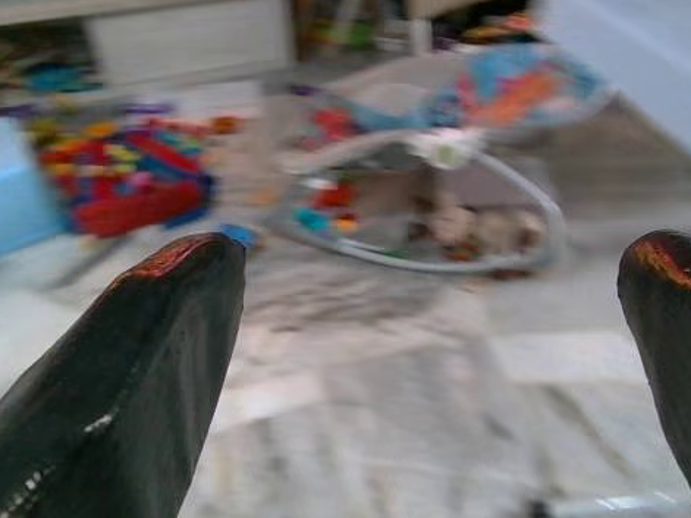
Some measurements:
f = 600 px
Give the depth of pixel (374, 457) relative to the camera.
94.2 cm
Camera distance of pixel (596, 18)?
39.9 cm
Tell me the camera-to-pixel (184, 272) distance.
8.1 cm
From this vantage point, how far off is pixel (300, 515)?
89.1 cm
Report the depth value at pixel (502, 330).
110.1 cm
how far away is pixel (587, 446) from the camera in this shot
93.2 cm
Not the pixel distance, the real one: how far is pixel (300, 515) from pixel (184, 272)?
89.1 cm
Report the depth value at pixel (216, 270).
8.7 cm
